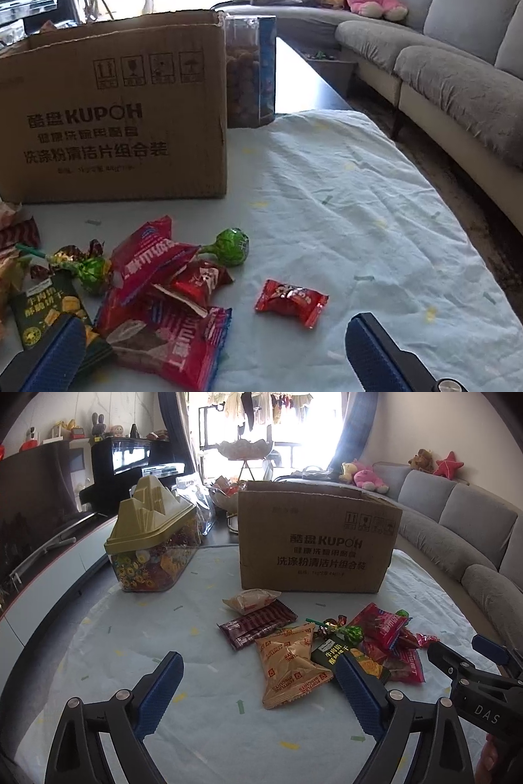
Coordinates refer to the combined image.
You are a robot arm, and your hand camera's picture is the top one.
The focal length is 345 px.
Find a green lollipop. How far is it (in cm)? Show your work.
Position in the image: (231, 247)
Endpoints: (215, 239), (247, 256)
Size in the image = √((247 - 215)² + (256 - 239)²) = 36 px
True size ≈ 2.4 cm
Distance = focal length × true size / size in the image = 345 × 2.4 / 36 = 23.0 cm
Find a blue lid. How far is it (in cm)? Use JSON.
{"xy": [250, 71], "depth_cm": 38.1}
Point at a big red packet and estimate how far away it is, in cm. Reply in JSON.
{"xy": [172, 339], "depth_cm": 17.7}
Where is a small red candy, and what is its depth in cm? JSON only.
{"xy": [293, 300], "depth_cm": 19.4}
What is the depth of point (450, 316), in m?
0.187
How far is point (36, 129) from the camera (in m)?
0.256
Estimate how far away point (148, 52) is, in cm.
21.9
